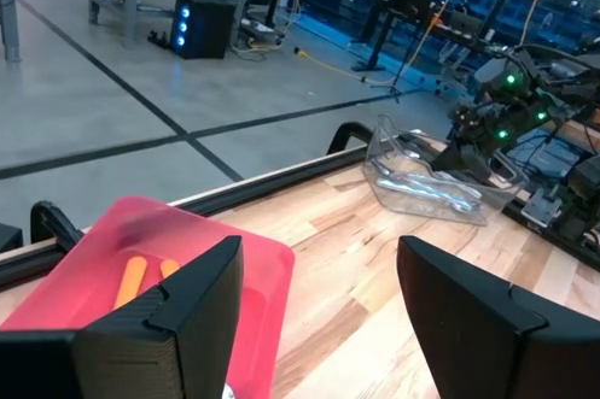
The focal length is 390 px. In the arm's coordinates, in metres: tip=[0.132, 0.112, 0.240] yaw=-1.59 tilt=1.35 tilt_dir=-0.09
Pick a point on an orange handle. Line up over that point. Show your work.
Orange handle: pixel (138, 262)
Spot straight below the gripper: below the image
Error right in the image ≈ -0.093 m
Error up in the image ≈ 0.210 m
Image right, in the arm's axes = (cos(yaw), sin(yaw)) = (cos(-1.59), sin(-1.59)) = (-0.019, -1.000)
Image up, in the arm's axes = (-sin(yaw), cos(yaw)) = (1.000, -0.019)
Move = error right · image right + error up · image up = -0.093 · (-0.019, -1.000) + 0.210 · (1.000, -0.019) = (0.212, 0.089) m
Goal = tip + move = (0.132, 0.112) + (0.212, 0.089) = (0.344, 0.201) m
Distance to move = √(0.212² + 0.089²) = 0.230 m
Already lined up (within 0.02 m)? 0.230 ≥ 0.02, so no
